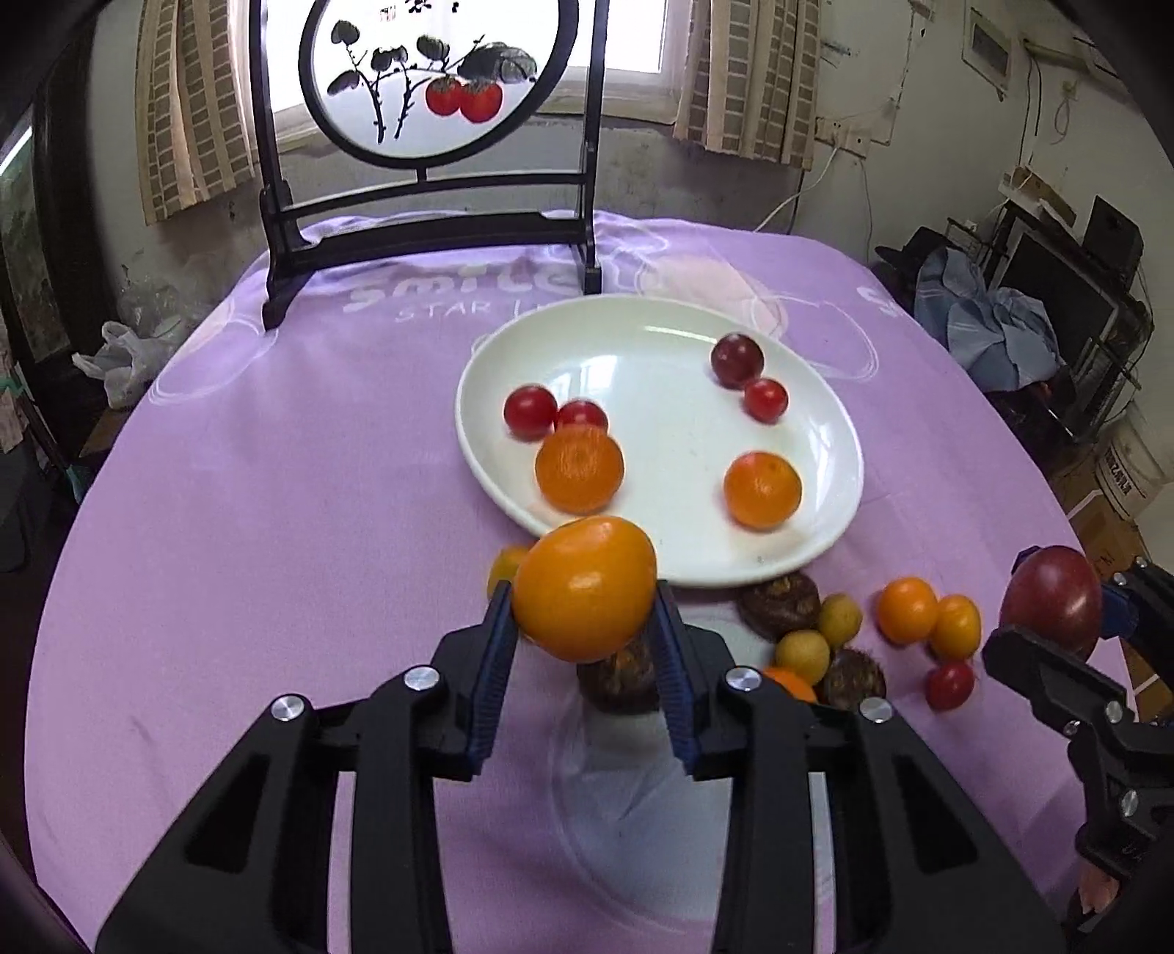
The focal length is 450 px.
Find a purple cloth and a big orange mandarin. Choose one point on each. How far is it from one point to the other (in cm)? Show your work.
Purple cloth: at (287, 521), depth ≈ 22.7 cm
Big orange mandarin: at (764, 488), depth ≈ 21.8 cm
Gap in the image plane ≈ 26.9 cm
Depth gap = 22.7 − 21.8 = 0.9 cm
Straight-line distance = √(gap in the image plane² + depth gap²) = √(26.9² + 0.9²) = 26.9 cm
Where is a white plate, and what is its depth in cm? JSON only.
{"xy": [637, 356], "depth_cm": 33.2}
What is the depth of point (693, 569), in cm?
21.8
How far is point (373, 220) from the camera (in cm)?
49.7
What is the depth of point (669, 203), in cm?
96.3
